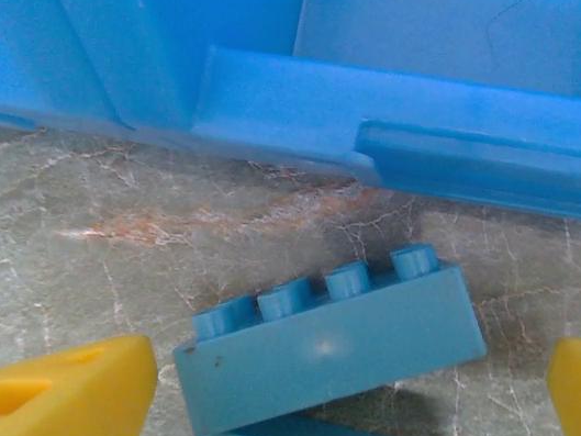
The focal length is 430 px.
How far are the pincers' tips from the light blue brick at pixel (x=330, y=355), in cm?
0.7 centimeters
